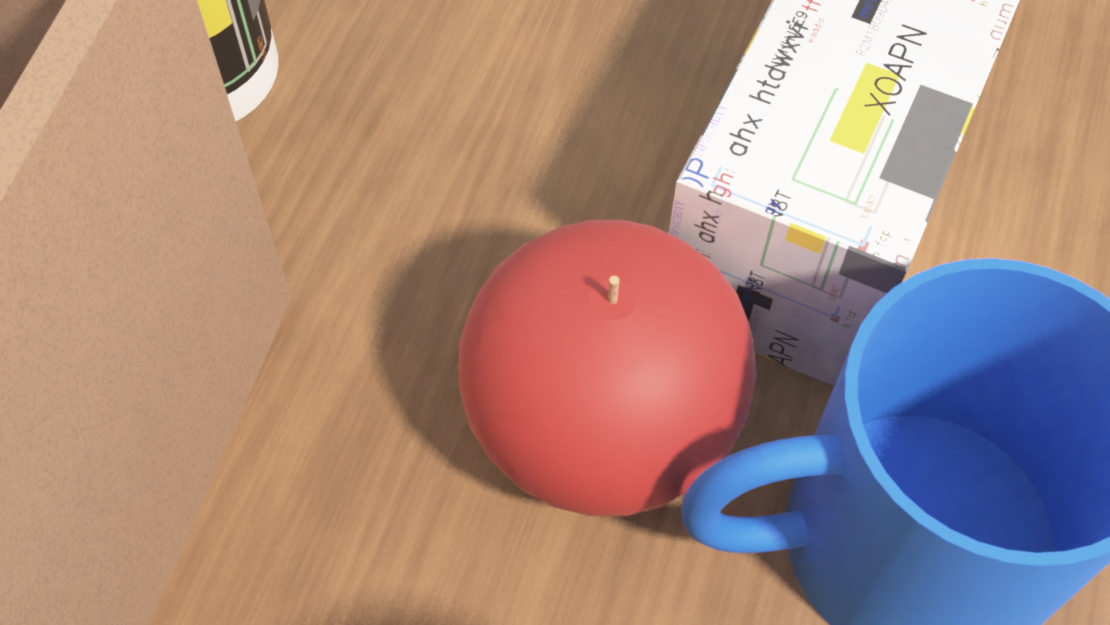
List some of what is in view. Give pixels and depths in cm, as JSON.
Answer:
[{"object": "box", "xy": [832, 161], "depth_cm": 38.5}]

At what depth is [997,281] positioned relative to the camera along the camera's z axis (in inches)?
13.96

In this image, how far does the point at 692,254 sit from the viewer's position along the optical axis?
15.02 inches

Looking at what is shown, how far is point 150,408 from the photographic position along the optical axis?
0.36 m

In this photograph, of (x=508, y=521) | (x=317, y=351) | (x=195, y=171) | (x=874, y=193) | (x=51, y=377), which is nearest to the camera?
(x=51, y=377)

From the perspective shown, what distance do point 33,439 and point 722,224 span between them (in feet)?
0.62

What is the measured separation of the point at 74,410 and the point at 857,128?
22.1cm

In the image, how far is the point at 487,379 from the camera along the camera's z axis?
1.210 ft

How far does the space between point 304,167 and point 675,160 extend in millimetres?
127

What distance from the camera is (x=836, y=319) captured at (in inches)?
15.84

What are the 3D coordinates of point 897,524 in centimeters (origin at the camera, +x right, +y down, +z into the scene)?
(8.0, 5.0, 32.5)

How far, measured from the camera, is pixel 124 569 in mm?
369

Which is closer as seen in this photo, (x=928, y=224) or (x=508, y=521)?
(x=508, y=521)

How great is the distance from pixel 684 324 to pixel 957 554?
90mm

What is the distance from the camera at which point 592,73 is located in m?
0.49

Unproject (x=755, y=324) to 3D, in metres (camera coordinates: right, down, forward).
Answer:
(0.061, 0.004, 0.425)

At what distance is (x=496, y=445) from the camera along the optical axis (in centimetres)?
37.5

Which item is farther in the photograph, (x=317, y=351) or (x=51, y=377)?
(x=317, y=351)
